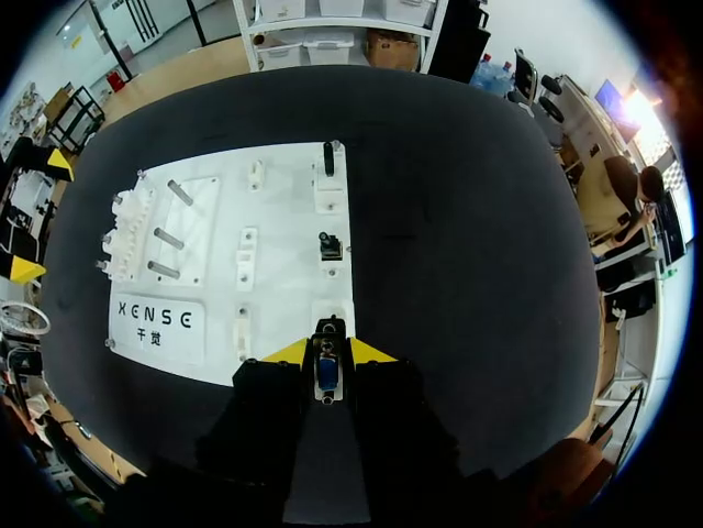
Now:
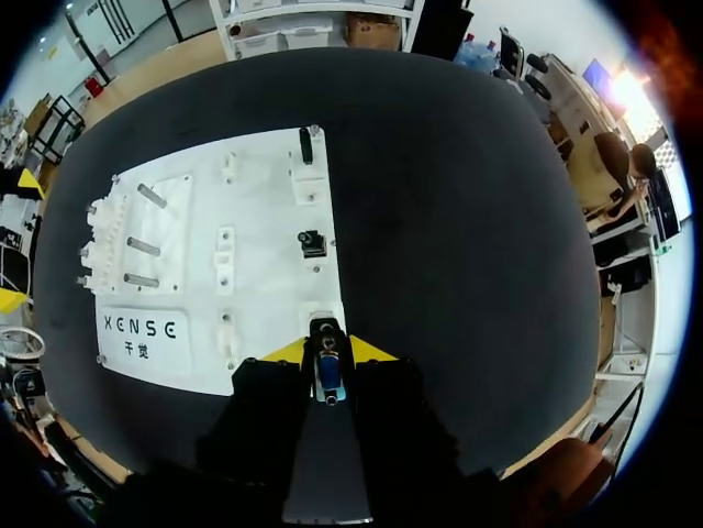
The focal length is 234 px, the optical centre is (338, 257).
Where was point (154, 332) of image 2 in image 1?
[169, 321]
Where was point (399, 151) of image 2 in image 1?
[412, 168]
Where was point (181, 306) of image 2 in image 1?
[200, 298]
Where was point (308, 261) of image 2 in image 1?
[324, 264]
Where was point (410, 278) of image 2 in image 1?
[417, 286]
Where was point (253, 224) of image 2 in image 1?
[275, 228]
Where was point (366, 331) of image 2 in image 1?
[373, 332]
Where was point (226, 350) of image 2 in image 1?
[240, 342]
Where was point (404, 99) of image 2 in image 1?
[420, 120]
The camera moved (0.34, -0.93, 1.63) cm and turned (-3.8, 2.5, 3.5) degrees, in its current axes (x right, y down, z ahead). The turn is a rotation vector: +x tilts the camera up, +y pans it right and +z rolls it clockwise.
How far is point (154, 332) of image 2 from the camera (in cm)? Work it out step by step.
Match in image 1: (169, 321)
Lens distortion: too large to triangulate
Depth by eye ≈ 16.1 cm
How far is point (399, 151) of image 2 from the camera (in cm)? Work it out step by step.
Match in image 1: (412, 168)
Lens distortion: too large to triangulate
Depth by eye ≈ 21.9 cm
